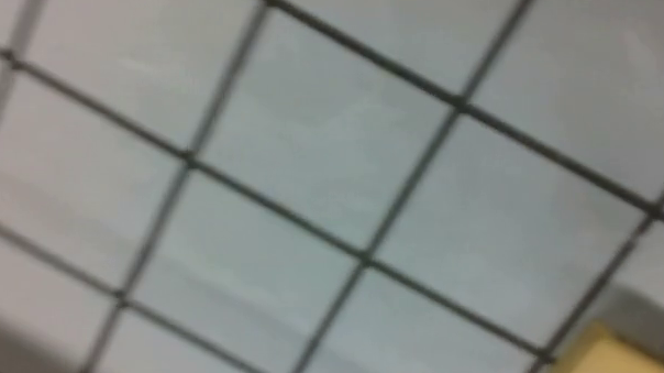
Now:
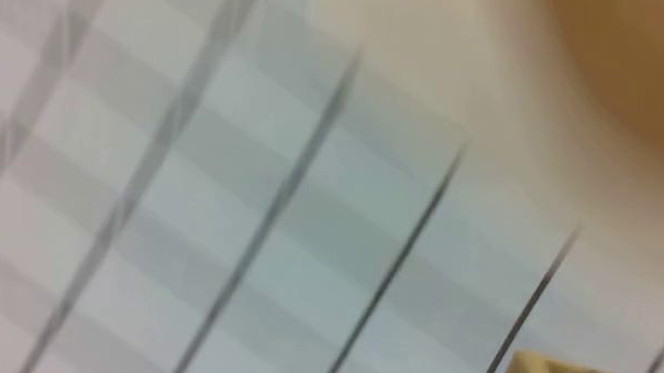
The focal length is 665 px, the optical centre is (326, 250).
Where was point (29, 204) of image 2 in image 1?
out of view
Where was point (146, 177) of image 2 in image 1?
out of view
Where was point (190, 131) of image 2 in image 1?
out of view
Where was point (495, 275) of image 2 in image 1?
out of view
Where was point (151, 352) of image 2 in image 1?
[162, 101]
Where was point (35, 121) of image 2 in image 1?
out of view
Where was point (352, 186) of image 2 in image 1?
out of view
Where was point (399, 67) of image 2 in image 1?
out of view
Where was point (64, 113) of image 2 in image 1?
out of view
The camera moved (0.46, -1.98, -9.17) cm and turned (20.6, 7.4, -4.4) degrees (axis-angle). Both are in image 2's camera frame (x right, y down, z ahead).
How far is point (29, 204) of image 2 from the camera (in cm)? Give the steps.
Match in image 1: out of view, so can't triangulate
Depth by eye ≈ 26.4 cm
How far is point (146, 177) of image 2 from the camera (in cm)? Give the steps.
Match in image 1: out of view, so can't triangulate
Depth by eye ≈ 26.1 cm
